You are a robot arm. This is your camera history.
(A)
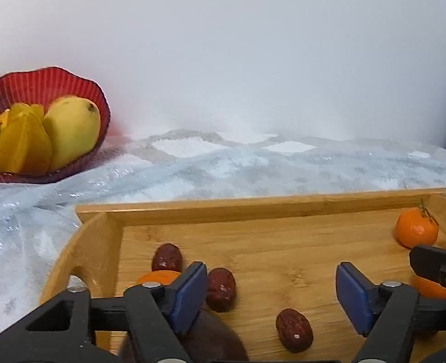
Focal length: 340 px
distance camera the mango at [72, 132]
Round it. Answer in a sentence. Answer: It's 39cm away.
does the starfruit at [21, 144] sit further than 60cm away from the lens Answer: no
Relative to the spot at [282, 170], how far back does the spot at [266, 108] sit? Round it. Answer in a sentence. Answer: The spot at [266, 108] sits 18cm further back.
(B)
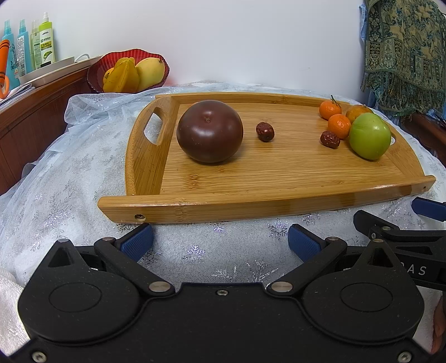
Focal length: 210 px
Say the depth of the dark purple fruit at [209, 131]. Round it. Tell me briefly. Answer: Looks like 18cm.
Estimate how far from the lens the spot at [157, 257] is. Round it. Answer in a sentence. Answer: I'd say 14cm.
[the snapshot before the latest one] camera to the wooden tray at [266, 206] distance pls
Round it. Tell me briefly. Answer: Maybe 30cm.
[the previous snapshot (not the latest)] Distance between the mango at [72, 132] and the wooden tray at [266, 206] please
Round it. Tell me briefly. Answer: 25cm
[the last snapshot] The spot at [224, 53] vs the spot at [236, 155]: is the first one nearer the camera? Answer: no
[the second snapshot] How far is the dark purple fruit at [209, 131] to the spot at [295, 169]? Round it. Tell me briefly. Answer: Around 9cm.
